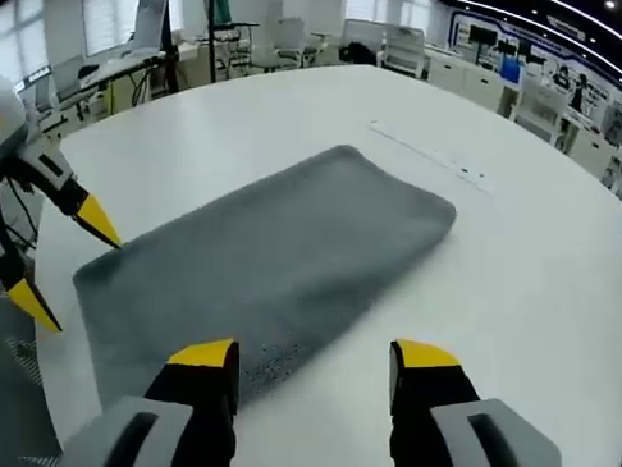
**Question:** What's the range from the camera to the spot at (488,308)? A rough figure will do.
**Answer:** Its depth is about 202 mm.

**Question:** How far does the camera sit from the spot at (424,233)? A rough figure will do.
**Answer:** Somewhere near 265 mm.

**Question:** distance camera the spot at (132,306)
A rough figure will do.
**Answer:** 183 mm from the camera.

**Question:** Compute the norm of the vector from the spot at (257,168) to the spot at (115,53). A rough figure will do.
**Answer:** I get 4647 mm.

